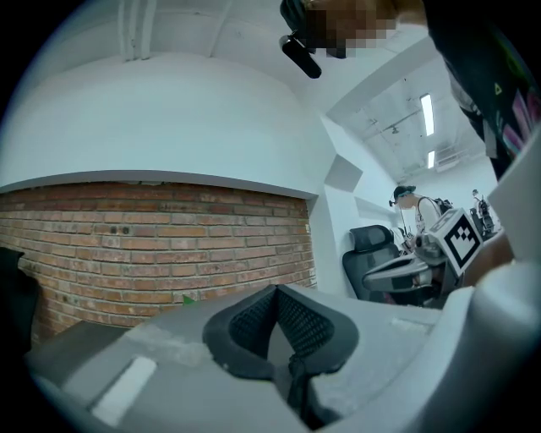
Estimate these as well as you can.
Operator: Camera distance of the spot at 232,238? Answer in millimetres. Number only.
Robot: 615
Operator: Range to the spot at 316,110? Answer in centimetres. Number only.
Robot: 80.7
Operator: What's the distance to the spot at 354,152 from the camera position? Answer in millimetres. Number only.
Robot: 898
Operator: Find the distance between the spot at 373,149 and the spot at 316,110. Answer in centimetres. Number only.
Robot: 272.6
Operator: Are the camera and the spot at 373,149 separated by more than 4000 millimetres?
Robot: No.
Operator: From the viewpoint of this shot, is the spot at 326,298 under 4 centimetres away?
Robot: No.
